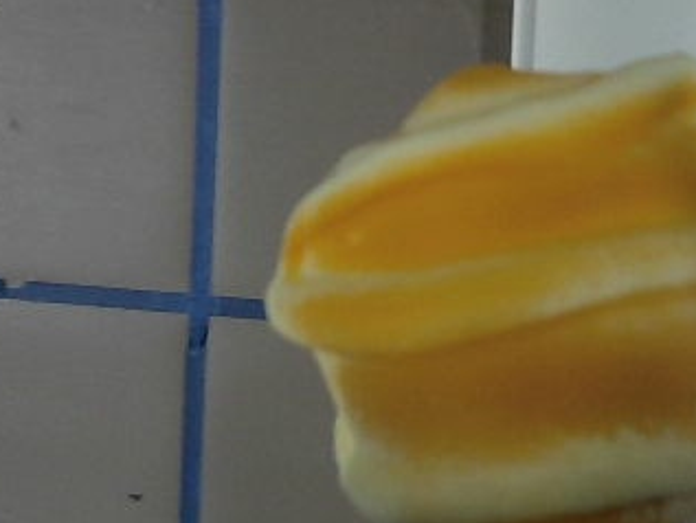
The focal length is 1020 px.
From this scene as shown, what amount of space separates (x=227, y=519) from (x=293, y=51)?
0.236 m

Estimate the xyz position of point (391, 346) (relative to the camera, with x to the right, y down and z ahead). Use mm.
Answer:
(5, 10, 119)

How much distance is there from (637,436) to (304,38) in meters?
0.344

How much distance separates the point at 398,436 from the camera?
12.3 cm

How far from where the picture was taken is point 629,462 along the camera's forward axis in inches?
4.69

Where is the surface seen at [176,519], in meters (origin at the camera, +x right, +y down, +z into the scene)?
(-0.083, 0.126, 0.528)

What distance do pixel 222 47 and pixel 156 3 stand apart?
33 mm

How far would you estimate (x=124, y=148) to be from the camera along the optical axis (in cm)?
46.2

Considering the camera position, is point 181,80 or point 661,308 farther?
point 181,80

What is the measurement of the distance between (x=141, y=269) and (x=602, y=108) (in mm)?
385

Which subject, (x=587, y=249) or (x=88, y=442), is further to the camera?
(x=88, y=442)

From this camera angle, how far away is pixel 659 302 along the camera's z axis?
0.379ft

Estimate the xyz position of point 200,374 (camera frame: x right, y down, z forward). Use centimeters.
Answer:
(-6.8, 5.3, 50.0)

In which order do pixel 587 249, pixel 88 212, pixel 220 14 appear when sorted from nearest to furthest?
pixel 587 249 < pixel 220 14 < pixel 88 212

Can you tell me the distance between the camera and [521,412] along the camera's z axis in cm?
11.8

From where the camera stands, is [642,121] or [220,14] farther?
[220,14]

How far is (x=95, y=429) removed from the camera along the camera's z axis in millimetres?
513

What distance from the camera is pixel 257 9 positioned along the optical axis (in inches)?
17.13

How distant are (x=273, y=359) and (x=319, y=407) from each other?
0.108 ft

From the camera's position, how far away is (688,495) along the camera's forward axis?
12.5 centimetres

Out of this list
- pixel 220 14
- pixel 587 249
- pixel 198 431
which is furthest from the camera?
pixel 198 431

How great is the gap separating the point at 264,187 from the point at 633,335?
0.357 meters

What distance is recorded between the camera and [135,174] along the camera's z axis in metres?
0.466
